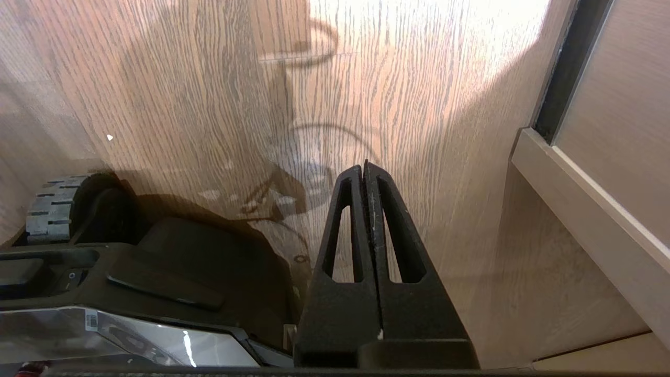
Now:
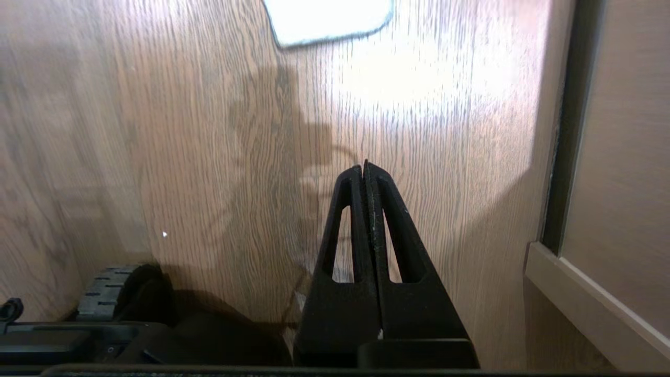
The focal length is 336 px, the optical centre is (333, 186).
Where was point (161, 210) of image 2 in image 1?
[97, 109]
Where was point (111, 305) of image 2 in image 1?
[64, 223]
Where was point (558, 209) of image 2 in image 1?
[561, 92]
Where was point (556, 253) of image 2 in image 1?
[549, 141]
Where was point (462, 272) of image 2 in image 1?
[447, 162]
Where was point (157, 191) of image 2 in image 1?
[84, 86]
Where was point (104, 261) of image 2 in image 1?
[47, 170]
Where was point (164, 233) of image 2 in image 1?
[109, 136]
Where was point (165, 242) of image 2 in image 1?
[113, 146]
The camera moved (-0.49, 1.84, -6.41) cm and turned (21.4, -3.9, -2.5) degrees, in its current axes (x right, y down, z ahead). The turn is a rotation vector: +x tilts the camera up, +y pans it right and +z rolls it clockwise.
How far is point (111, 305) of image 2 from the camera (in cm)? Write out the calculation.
In image 1: (64, 223)
Lens distortion: small
With the camera's turn undone = (64, 223) rotated by (-21.4, 3.9, 2.5) degrees = (69, 343)
Shift in x = 69 − 111 = -42 px
Pixels from centre = 69 − 333 = -264 px
Depth = (focal length × move right − pixels from centre × move ahead) / shift = (336 × (-0.49) − (-264) × (-6.41)) / (-42) = (-164.64 − 1692.24) / (-42) = -1856.88 / (-42) = 44.2 cm
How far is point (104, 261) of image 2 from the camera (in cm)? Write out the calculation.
In image 1: (47, 170)
Lens distortion: small
With the camera's turn undone = (47, 170) rotated by (-21.4, 3.9, 2.5) degrees = (71, 285)
Shift in x = 71 − 104 = -33 px
Pixels from centre = 71 − 333 = -262 px
Depth = (focal length × move right − pixels from centre × move ahead) / shift = (336 × (-0.49) − (-262) × (-6.41)) / (-33) = (-164.64 − 1679.42) / (-33) = -1844.06 / (-33) = 55.9 cm
